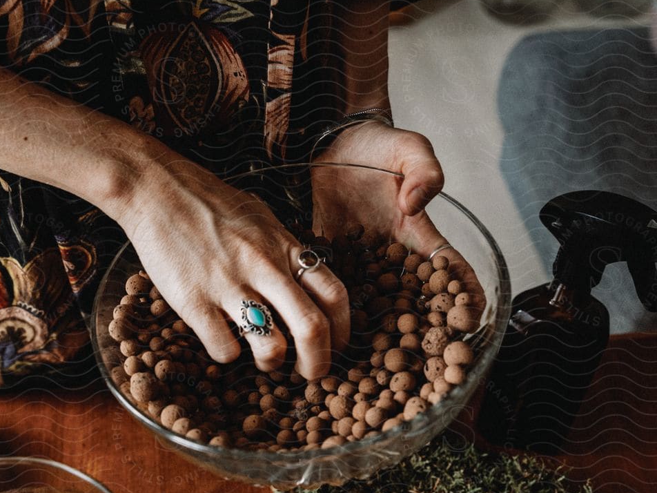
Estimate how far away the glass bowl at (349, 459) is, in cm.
38.7
